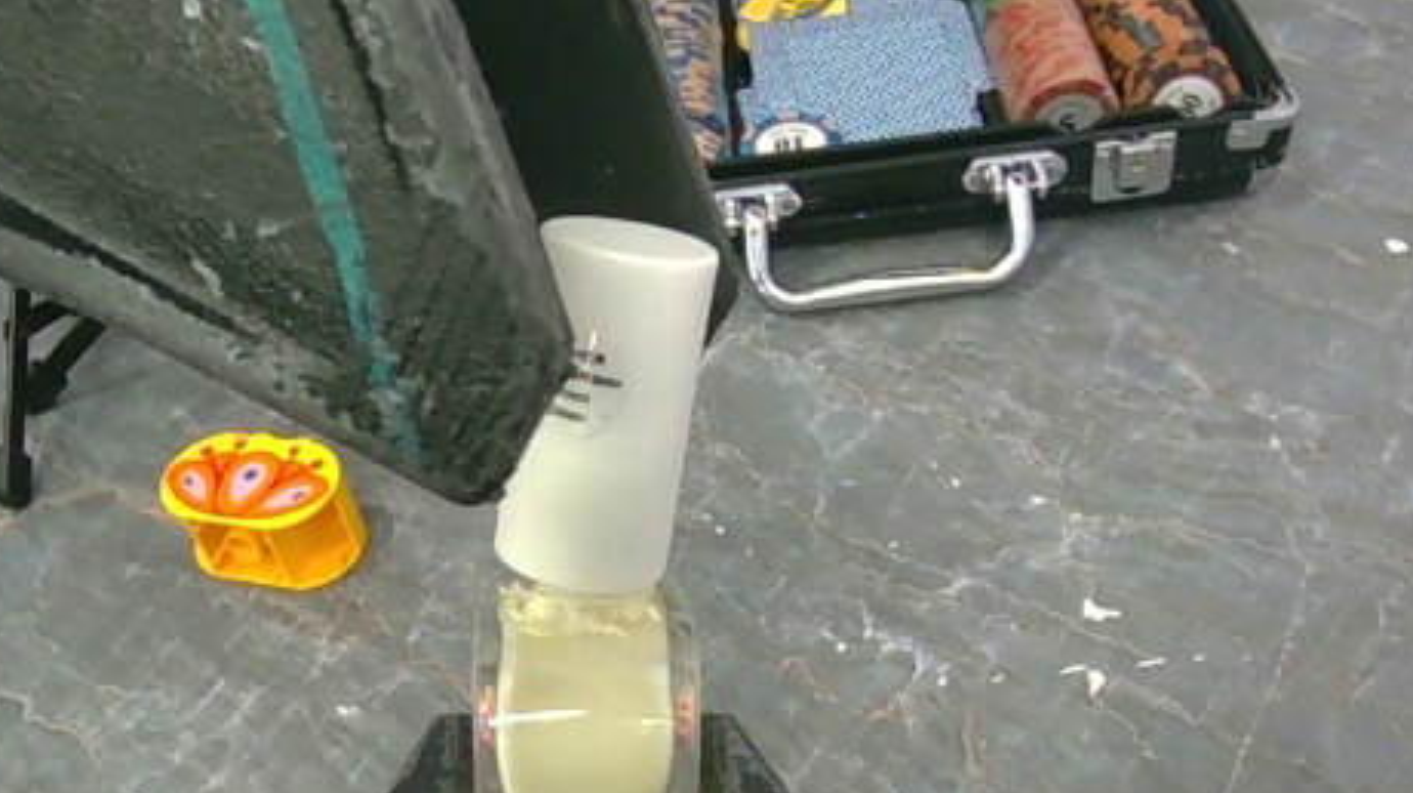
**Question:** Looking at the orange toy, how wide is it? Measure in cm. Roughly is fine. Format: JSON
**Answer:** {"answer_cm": 6}

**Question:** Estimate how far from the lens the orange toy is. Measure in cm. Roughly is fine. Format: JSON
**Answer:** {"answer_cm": 43}

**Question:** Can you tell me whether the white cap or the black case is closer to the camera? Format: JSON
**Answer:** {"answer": "white cap"}

